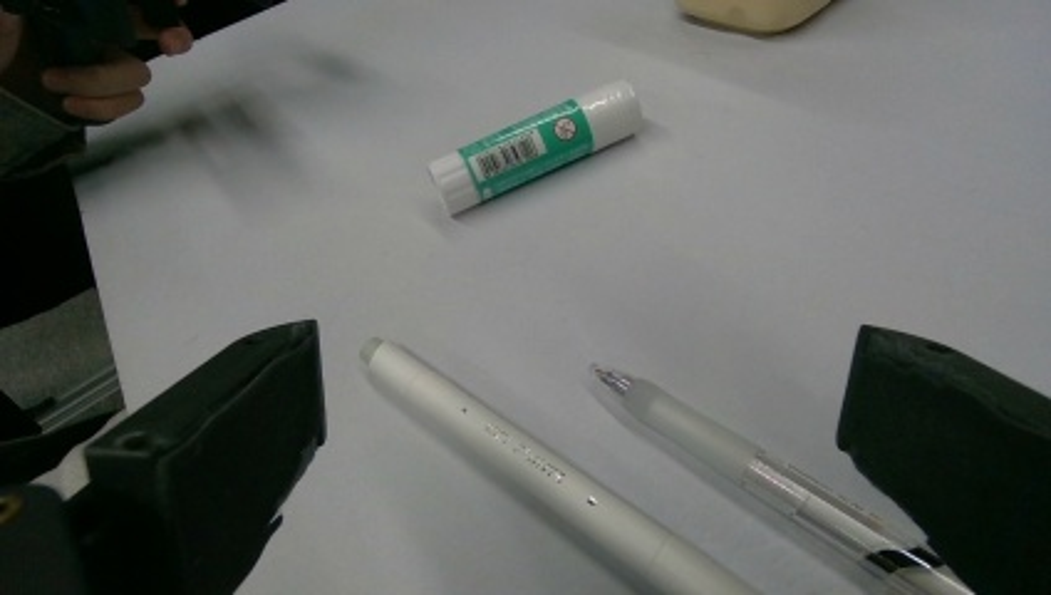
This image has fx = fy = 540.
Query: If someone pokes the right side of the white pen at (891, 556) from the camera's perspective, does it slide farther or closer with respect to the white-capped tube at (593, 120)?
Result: Closer.
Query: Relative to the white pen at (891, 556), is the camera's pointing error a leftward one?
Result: Yes.
